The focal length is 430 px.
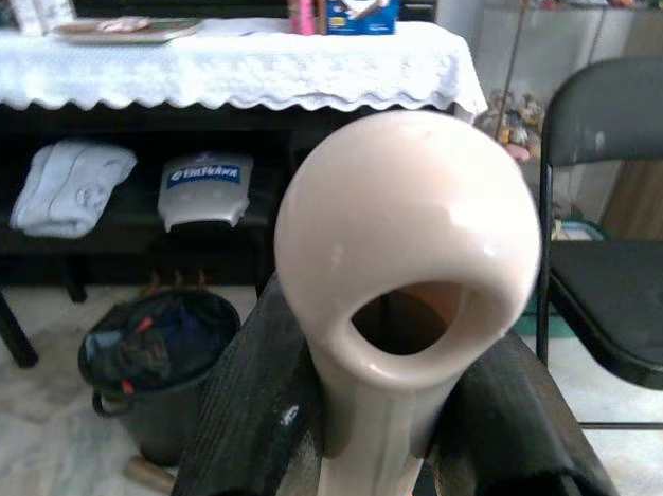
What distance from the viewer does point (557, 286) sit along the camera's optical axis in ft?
2.42

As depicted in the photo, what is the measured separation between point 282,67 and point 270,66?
0.81 inches

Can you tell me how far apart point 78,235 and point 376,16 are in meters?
0.69

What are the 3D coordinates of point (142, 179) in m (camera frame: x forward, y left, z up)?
(0.923, 0.403, 0.146)

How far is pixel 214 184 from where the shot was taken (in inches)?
33.01

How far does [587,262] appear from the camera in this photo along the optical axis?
78.1cm

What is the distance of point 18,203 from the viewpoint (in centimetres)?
79.1

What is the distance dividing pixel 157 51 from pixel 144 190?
10.90 inches

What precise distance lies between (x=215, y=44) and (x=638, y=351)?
81.3 cm

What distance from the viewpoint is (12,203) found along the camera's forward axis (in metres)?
0.85

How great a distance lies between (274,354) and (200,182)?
2.708ft

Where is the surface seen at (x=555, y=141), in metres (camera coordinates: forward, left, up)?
(0.724, -0.377, 0.180)

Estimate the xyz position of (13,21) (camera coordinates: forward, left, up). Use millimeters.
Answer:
(857, 625, 446)

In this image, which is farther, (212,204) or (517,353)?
(212,204)

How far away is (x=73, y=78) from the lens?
0.76 meters

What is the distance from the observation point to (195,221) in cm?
79.6

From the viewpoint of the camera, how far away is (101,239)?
32.44 inches

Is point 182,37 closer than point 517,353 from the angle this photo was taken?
No

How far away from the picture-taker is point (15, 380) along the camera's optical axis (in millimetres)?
1033

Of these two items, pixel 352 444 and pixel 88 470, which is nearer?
pixel 352 444

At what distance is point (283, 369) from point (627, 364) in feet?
2.25
